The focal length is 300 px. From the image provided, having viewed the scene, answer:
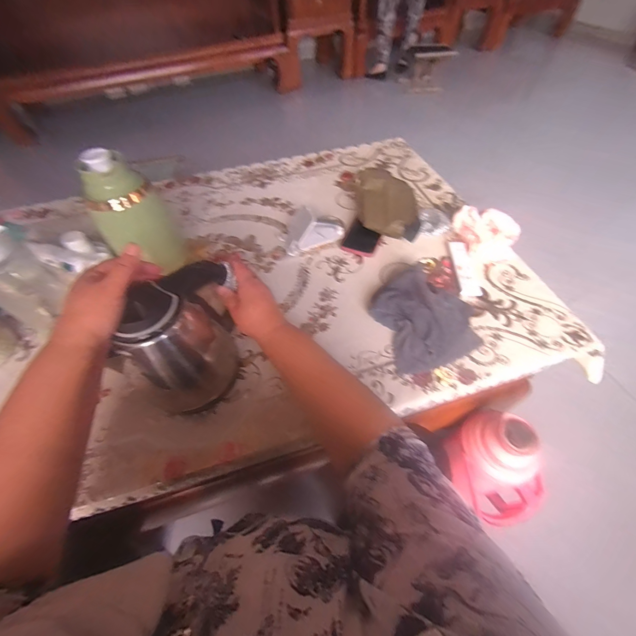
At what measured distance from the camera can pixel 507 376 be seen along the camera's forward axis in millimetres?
519

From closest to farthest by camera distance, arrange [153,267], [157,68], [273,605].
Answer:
[273,605] → [153,267] → [157,68]

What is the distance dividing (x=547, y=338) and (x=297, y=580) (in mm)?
545

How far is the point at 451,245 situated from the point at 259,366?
18.77 inches

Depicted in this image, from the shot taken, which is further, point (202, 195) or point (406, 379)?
point (202, 195)

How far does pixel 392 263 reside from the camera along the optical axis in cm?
64.6

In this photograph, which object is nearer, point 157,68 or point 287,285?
point 287,285

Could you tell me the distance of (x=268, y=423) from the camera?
1.524 ft

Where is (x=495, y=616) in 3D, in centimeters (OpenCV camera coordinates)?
(9.2, 15.5, 15.7)

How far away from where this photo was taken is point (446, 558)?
191mm

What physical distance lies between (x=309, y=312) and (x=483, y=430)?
1.440 feet

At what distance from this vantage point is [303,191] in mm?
807

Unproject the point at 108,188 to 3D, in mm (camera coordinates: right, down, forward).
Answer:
(-350, -217, 508)

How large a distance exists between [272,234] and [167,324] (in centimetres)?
40.0

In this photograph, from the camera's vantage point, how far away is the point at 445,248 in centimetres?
65.8

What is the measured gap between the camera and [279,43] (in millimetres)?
2175

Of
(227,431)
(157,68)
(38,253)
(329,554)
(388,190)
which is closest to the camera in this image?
(329,554)

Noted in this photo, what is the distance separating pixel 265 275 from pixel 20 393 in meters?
0.426

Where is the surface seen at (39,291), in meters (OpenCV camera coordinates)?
(-0.507, -0.049, 0.554)

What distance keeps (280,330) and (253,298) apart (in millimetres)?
66

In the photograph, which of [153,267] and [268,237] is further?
[268,237]

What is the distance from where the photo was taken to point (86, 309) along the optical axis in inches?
12.53

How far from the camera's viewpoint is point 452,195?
77.5cm
